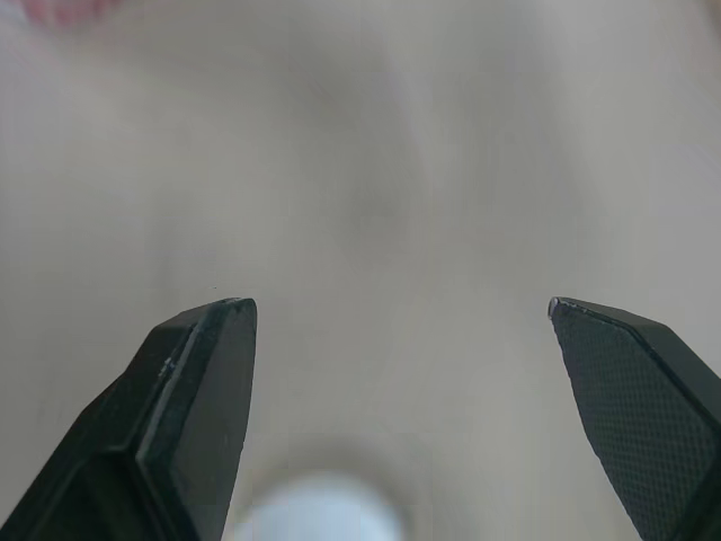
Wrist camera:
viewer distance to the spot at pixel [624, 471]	2.9 inches
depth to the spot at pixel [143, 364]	2.5 inches
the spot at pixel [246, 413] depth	3.5 inches
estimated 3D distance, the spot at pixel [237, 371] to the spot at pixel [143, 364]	0.8 inches
